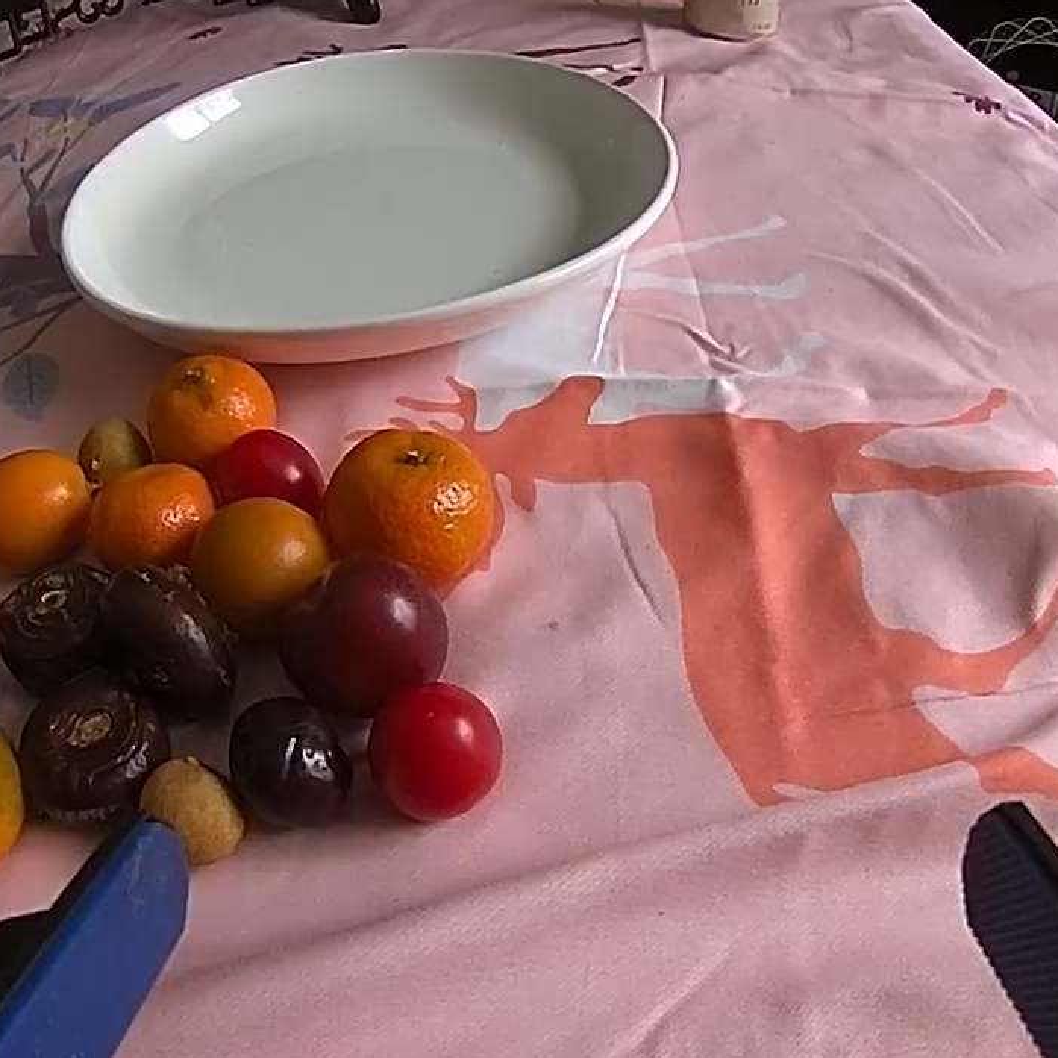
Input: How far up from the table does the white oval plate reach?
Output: 3.0 centimetres
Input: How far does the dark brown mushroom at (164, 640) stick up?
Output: 3.1 centimetres
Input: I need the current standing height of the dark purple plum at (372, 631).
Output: 2.7 centimetres
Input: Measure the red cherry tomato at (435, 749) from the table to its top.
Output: 1.9 centimetres
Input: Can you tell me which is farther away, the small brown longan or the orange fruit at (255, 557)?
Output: the orange fruit
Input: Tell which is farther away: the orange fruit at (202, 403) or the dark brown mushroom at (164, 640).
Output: the orange fruit
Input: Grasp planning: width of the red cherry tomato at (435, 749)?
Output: 3.0 centimetres
